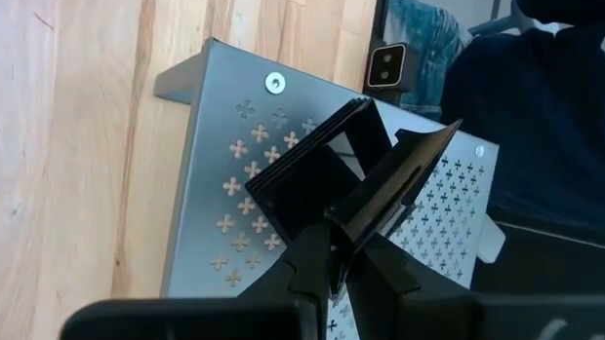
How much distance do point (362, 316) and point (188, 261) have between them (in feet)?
0.252

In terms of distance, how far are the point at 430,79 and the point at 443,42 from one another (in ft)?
0.291

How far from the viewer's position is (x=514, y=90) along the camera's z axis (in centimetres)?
54.4

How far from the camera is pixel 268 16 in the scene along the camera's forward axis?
11.48 inches

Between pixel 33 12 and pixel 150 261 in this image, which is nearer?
pixel 33 12

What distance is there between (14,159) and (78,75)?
70mm

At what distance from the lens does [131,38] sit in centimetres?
23.6

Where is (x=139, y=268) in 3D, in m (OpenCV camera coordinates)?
(-0.137, 0.083, 0.262)

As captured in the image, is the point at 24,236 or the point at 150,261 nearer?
the point at 24,236

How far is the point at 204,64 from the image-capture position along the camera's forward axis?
0.123 metres

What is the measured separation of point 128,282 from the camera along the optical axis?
10.19 inches

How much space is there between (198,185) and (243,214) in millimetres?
24

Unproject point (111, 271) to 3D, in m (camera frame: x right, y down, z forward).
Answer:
(-0.153, 0.082, 0.251)

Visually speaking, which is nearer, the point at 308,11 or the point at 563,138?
the point at 308,11

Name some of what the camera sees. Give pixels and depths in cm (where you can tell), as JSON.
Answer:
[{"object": "square black mini plate", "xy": [309, 179]}, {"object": "tray", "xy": [222, 122], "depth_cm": 12.8}]

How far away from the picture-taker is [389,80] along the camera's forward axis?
12.85 inches

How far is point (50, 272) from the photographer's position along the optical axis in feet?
0.751

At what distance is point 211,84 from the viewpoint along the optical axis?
4.87 inches
